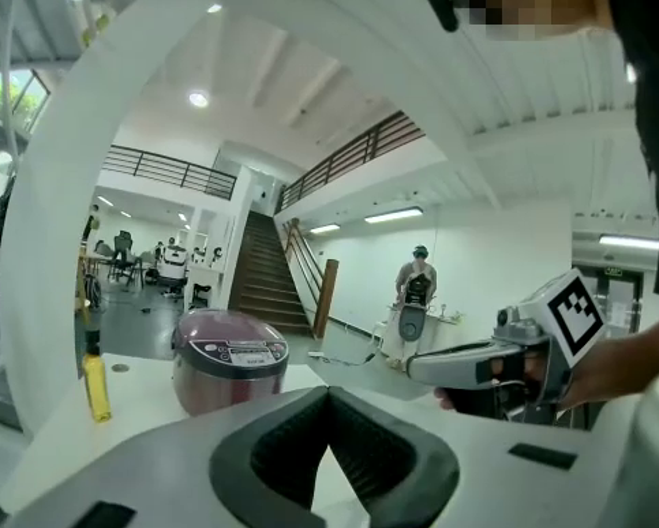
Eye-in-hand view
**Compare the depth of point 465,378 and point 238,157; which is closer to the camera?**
point 465,378

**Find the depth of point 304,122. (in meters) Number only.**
6.25

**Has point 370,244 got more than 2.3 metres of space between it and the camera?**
Yes

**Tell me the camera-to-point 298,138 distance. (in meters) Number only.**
6.78

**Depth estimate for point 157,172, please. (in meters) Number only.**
4.65

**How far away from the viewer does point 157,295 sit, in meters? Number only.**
3.16

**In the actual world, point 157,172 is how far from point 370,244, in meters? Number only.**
6.21

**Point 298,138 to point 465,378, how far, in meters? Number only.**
8.16

